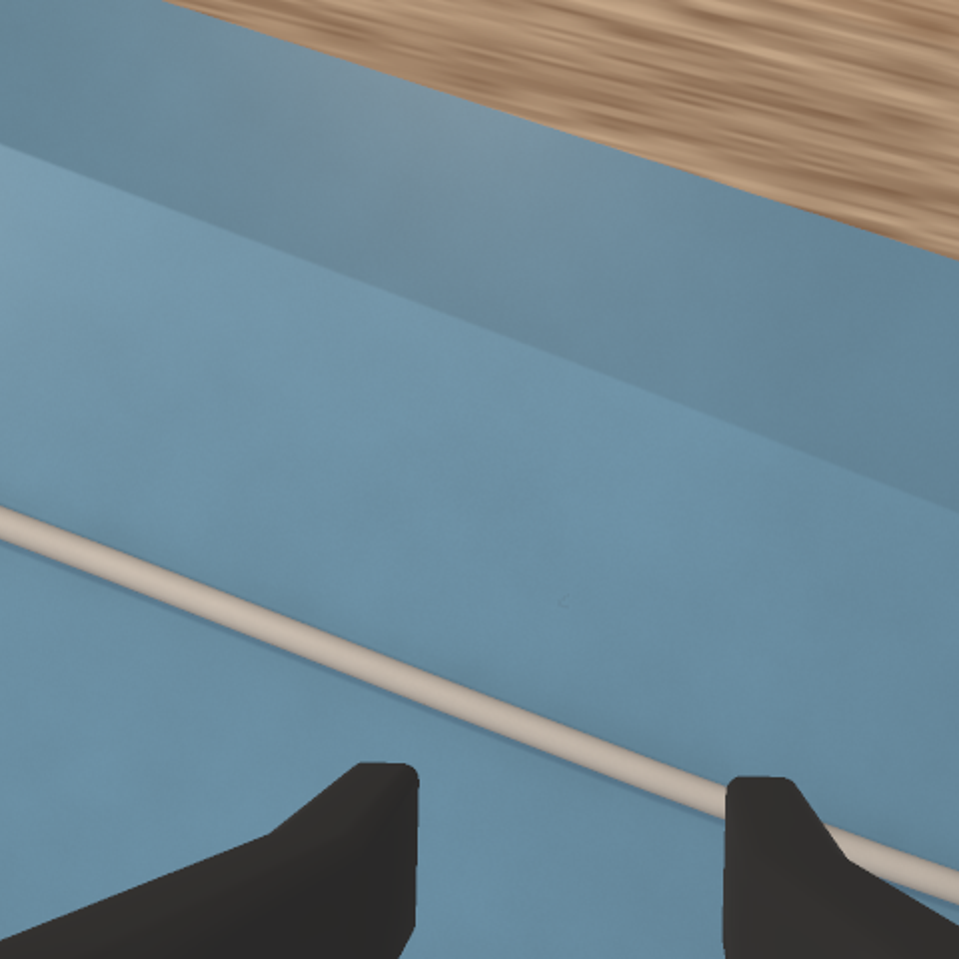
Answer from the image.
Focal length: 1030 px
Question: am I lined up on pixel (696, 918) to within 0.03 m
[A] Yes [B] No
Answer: [B] No

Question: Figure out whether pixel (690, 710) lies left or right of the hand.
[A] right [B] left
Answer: [A] right

